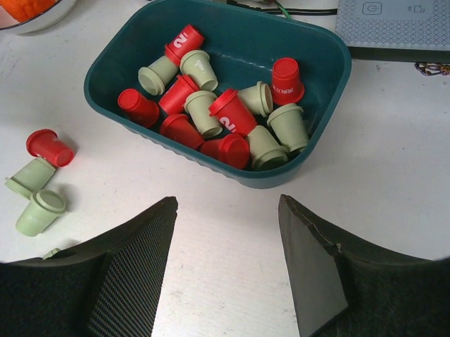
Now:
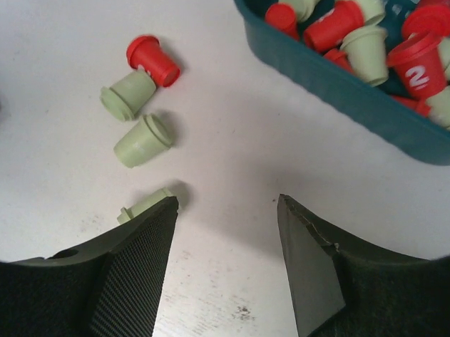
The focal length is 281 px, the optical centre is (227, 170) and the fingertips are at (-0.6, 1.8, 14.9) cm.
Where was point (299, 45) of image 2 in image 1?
[132, 123]
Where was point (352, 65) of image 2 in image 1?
[193, 121]
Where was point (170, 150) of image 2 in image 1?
[67, 215]
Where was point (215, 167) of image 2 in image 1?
[101, 223]
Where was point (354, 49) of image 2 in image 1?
[191, 109]
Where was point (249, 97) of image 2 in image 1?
[126, 161]
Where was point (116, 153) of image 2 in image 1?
[17, 227]
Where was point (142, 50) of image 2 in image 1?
[38, 142]
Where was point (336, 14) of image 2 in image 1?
[176, 86]
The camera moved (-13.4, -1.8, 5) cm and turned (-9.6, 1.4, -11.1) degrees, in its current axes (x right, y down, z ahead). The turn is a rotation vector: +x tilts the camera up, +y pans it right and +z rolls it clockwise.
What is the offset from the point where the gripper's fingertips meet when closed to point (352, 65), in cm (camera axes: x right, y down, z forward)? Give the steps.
Match in image 1: (193, 121)
Lens distortion: small
Corrected for the turn = (193, 121) rotated by (9.6, -1.4, 11.1) degrees = (200, 64)
Parallax in x = 200 - 352 = -152 px
Pixels from centre = 200 - 227 = -27 px
Depth = (focal length × move right - pixels from centre × move ahead) / parallax = (281 × (-13.4) - (-27) × 5) / (-152) = (-3765.4 - (-135)) / (-152) = -3630.4 / (-152) = 23.9 cm
Right of the camera ≈ 10.8 cm
Down from the camera ≈ -9.0 cm
Offset = (right, down, depth) - fingertips = (10.8, -9.0, 23.9) - (-0.6, 1.8, 14.9) = (11.4, -10.8, 9.0) cm
Between the fingers? no
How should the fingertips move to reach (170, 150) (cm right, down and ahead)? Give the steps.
Match in image 1: (67, 215)
Lens distortion: small
Corrected for the turn = (67, 215) rotated by (9.6, -1.4, 11.1) degrees = (57, 136)
Parallax in x = 57 - 170 = -113 px
Pixels from centre = 57 - 227 = -170 px
Depth = (focal length × move right - pixels from centre × move ahead) / parallax = (281 × (-13.4) - (-170) × 5) / (-113) = (-3765.4 - (-850)) / (-113) = -2915.4 / (-113) = 25.8 cm
Right of the camera = (x - centre x) × depth / focal length = (170 - 227) × 25.8 / 281 = -5.2 cm
Down from the camera = (y - centre y) × depth / focal length = (150 - 170) × 25.8 / 281 = -1.8 cm
Offset = (right, down, depth) - fingertips = (-5.2, -1.8, 25.8) - (-0.6, 1.8, 14.9) = (-4.6, -3.6, 10.9) cm
Between the fingers? no
